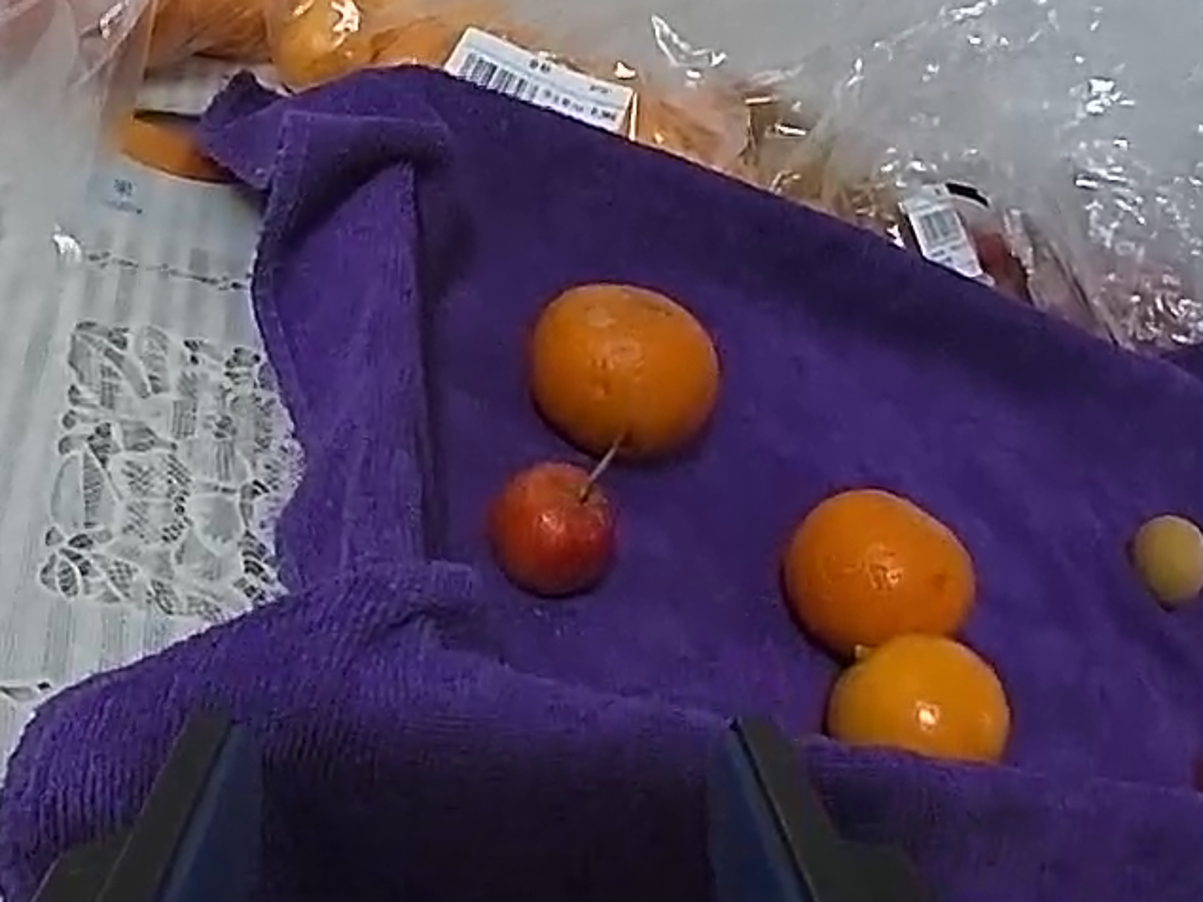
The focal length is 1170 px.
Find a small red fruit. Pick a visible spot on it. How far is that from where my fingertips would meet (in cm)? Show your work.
Where the fingertips would meet: at (483, 750), depth ≈ 13.1 cm
Small red fruit: at (550, 523), depth ≈ 20.7 cm
Forward = object depth - fingertip depth = 20.7 - 13.1 = 7.6 cm
Right of the fingertips ≈ 1.2 cm
Down from the fingertips ≈ -2.1 cm
Straight-line distance = sqrt(forward^2 + right^2 + down^2) = sqrt(7.6^2 + 1.2^2 + (-2.1)^2) = 8.0 cm
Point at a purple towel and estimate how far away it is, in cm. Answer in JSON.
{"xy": [485, 762], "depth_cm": 14.5}
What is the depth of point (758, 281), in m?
0.337
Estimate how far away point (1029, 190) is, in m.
0.400
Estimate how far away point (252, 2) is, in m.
0.343
